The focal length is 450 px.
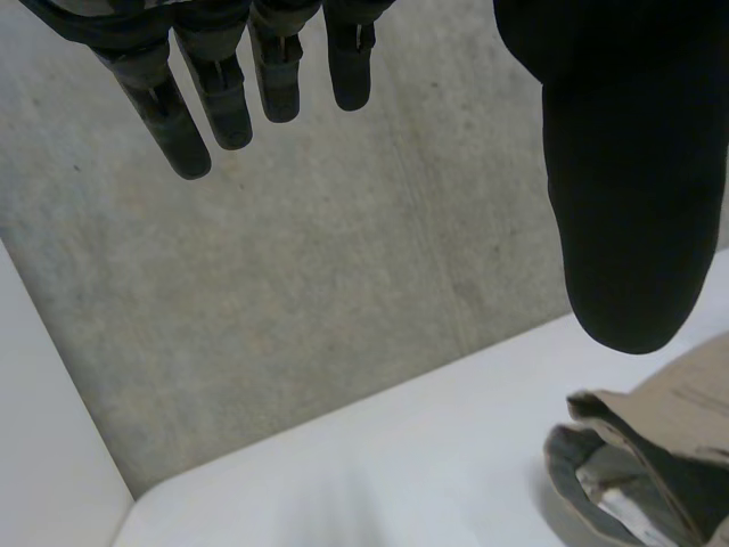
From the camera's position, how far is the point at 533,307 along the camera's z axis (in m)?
0.76

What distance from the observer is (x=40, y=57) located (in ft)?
1.91

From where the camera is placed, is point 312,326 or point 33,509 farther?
point 312,326

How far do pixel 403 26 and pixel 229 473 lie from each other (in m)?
0.69

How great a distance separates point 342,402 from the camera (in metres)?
0.72

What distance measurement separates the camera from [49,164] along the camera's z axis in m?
0.60

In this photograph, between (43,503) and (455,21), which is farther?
(455,21)

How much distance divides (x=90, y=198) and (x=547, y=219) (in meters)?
0.69

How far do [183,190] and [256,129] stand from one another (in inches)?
5.34

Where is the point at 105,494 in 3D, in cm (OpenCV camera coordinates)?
(-35.9, 29.9, 61.1)

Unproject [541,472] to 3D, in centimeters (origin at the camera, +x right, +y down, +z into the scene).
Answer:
(17.6, 19.6, 44.5)

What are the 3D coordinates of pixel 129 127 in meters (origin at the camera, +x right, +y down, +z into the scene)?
(-0.325, -0.207, 0.610)

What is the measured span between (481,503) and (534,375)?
24.9 centimetres

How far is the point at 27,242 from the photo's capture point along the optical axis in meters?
0.61

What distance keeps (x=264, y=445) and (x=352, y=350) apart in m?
0.20

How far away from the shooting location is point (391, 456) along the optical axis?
1.774ft

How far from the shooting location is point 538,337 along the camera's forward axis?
721 mm

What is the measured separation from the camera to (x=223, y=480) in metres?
0.62

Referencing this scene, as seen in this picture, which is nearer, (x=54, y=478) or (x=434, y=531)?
(x=434, y=531)

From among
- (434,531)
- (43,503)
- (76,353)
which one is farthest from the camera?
(76,353)

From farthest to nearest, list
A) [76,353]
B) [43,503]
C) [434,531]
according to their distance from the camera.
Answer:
1. [76,353]
2. [43,503]
3. [434,531]

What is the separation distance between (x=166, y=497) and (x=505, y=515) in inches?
18.75

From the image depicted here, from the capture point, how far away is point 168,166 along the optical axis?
2.054 ft
